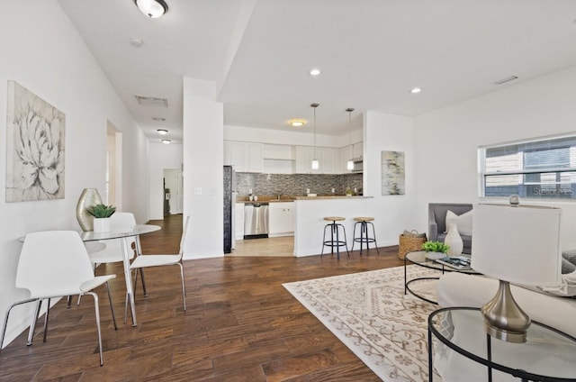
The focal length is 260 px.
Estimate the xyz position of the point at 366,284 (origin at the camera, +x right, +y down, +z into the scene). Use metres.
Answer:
(0.95, 1.13, 3.09)

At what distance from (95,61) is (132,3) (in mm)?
1661

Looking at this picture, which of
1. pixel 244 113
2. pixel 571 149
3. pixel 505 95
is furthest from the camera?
pixel 244 113

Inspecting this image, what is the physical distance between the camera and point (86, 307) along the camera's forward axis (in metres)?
2.50

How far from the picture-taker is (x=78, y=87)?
3.15 m

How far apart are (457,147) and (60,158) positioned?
19.0 ft

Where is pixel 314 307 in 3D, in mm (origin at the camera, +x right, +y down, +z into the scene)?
(257, 1128, 2475)

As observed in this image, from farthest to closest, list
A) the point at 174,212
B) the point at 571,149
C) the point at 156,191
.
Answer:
the point at 174,212, the point at 156,191, the point at 571,149

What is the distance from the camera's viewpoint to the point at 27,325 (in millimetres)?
2109

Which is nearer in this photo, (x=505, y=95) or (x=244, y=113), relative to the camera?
(x=505, y=95)

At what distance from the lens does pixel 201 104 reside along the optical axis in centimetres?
429

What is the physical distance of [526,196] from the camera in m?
3.84

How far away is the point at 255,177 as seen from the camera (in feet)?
23.0

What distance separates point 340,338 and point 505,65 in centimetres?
382

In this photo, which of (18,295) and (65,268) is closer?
(65,268)

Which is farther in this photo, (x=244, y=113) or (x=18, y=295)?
(x=244, y=113)

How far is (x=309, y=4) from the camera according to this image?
7.06 feet

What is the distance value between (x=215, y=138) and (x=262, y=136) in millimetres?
2418

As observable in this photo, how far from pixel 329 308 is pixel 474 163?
375 centimetres

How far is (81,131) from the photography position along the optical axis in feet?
10.7

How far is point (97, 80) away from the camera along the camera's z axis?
3.82m

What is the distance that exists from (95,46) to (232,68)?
6.07ft

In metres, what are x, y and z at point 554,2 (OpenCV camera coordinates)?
(2.28, -1.61, 2.18)
